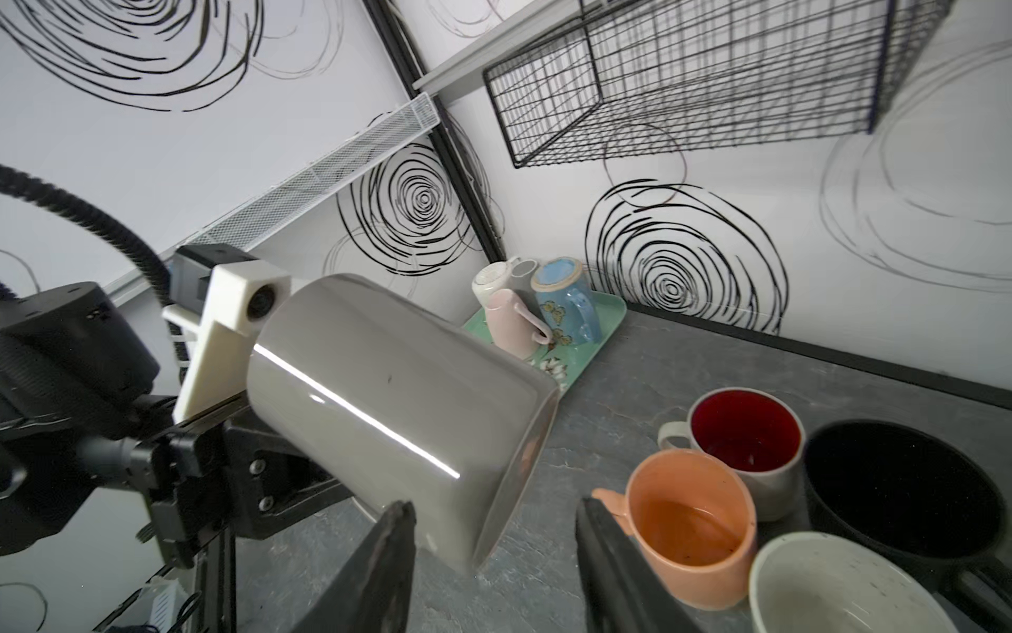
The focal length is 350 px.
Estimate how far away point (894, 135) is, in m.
0.297
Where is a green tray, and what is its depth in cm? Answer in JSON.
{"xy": [571, 357], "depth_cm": 56.5}
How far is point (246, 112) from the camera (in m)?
0.569
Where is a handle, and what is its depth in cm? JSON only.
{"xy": [676, 429], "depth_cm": 35.0}
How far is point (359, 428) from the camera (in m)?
0.129
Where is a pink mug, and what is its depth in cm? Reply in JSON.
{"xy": [514, 326], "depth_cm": 57.9}
